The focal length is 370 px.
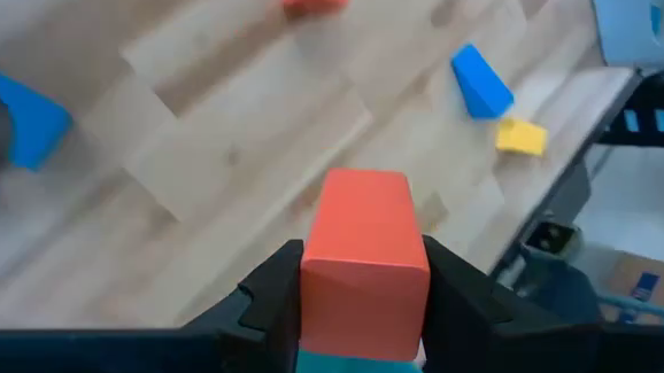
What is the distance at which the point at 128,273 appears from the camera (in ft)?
0.69

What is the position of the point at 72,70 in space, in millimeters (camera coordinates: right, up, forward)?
(-131, 59, 184)

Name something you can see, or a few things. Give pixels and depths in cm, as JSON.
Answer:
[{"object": "red-orange block", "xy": [363, 259], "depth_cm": 8.3}]

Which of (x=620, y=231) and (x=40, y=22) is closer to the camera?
(x=40, y=22)

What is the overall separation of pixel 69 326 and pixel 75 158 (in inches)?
3.67

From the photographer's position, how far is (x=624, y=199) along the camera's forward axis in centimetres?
289.4

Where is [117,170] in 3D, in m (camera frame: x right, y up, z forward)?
(-0.118, 0.009, 0.201)

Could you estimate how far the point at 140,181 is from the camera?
208mm

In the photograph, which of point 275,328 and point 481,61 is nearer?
point 275,328

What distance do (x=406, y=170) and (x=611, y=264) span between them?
3433 mm

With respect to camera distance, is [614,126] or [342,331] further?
[614,126]

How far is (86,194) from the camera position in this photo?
7.66 inches

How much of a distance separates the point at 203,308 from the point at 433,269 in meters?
0.20

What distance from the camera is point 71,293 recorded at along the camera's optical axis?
7.77 inches

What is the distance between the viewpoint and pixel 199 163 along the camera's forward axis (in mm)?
224

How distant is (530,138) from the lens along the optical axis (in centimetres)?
38.3

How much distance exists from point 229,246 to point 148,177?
0.218 ft

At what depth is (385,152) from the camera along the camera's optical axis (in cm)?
30.2
